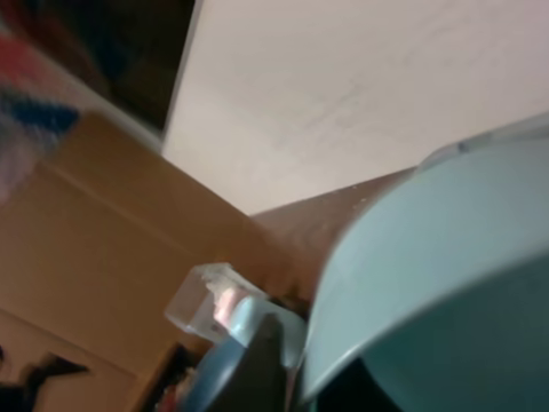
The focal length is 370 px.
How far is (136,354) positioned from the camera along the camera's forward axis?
3.822 feet

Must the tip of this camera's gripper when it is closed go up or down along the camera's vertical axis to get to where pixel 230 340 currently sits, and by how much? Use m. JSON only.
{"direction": "down", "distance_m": 0.175}

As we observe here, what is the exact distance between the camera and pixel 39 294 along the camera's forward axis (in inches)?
43.33

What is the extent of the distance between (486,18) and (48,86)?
1233 millimetres

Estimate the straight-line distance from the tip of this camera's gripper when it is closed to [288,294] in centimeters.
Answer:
53.8

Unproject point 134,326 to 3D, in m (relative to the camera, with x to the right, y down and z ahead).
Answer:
(-0.427, 0.371, 1.170)

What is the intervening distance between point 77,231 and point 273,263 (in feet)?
2.27

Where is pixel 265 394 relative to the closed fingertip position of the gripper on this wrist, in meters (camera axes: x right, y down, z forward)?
(-0.008, -0.005, -0.036)

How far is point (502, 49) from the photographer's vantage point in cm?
29.6

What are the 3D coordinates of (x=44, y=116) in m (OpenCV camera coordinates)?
(-0.682, -0.267, 1.144)

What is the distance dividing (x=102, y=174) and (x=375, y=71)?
1014mm

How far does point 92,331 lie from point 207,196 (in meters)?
0.53

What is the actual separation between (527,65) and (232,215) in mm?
1088

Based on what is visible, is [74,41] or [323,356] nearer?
[323,356]

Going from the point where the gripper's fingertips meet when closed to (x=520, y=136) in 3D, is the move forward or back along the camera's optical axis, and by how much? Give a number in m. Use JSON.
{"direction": "forward", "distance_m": 0.124}

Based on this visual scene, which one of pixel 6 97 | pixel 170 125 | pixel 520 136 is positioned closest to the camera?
pixel 520 136

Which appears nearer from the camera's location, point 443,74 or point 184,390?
point 443,74

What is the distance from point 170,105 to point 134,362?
2.564ft

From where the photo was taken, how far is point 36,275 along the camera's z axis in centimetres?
110.2

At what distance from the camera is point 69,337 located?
3.652 feet

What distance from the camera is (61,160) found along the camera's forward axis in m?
1.15

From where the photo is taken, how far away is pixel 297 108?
552mm

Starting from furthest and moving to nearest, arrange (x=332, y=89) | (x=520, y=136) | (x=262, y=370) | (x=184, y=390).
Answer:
(x=184, y=390), (x=332, y=89), (x=520, y=136), (x=262, y=370)

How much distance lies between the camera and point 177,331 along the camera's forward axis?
116.1cm

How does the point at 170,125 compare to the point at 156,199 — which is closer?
the point at 170,125

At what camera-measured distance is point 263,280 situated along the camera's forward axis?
2.523 ft

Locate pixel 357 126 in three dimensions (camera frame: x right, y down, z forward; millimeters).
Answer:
(116, -110, 507)
